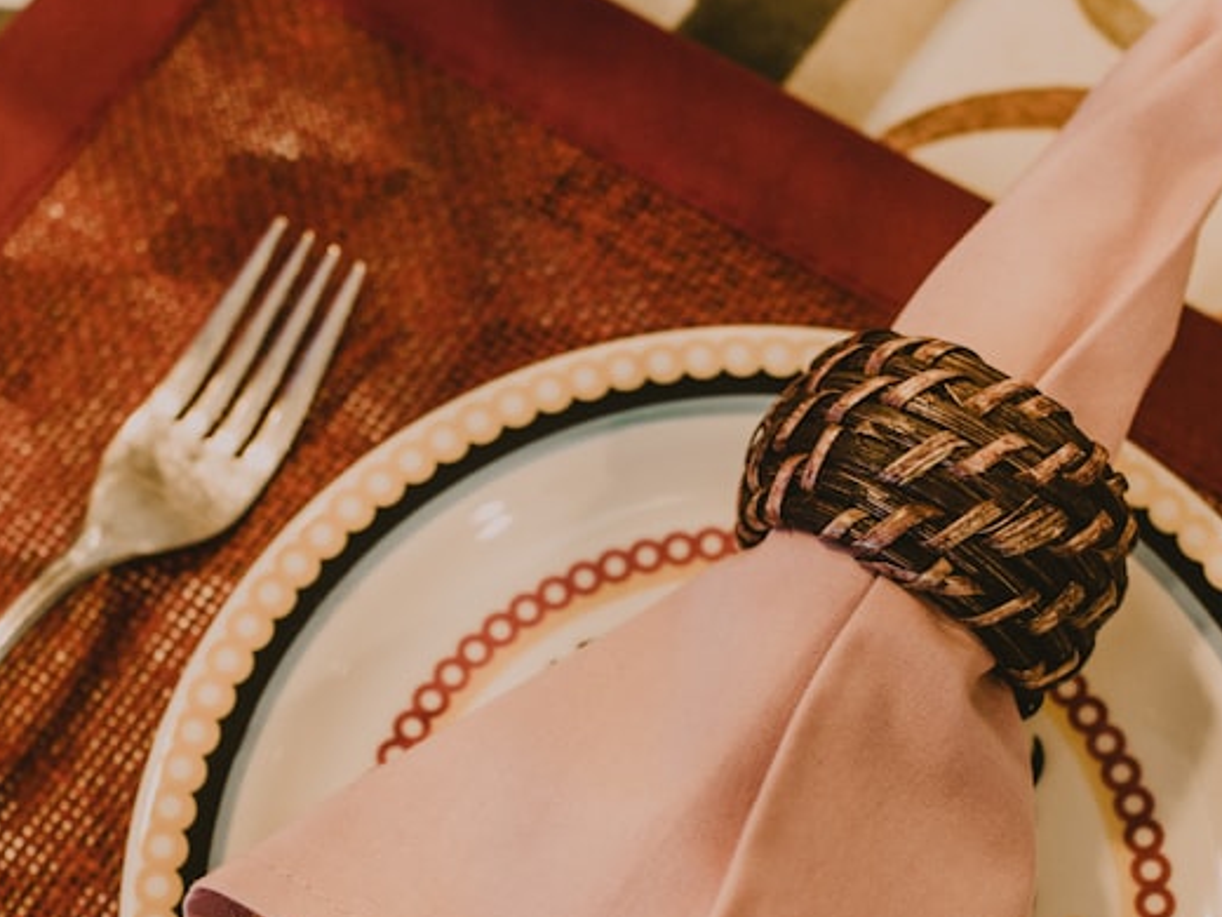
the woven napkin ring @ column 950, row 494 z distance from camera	293 mm
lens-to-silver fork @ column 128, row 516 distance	390 mm
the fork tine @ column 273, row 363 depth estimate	398 mm
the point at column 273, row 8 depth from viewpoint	422 mm
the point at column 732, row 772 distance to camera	297 mm
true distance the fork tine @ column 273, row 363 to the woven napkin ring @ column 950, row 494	155 mm
